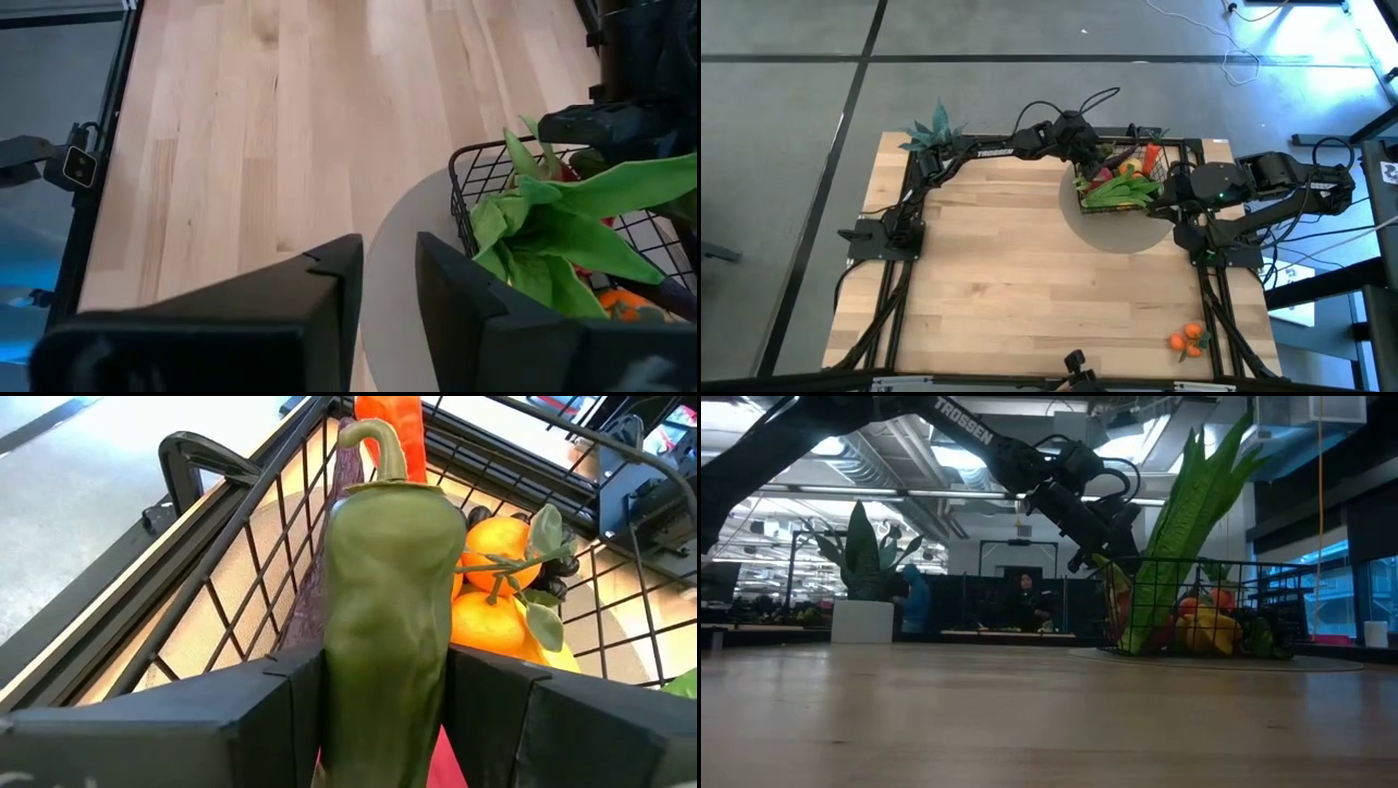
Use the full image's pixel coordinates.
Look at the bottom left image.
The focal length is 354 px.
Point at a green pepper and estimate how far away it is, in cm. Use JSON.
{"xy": [394, 560], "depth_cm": 8.8}
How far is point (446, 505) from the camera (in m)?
0.094
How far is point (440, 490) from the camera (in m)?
0.098
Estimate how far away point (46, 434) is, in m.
1.263
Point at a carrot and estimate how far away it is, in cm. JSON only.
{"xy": [405, 422], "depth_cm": 21.8}
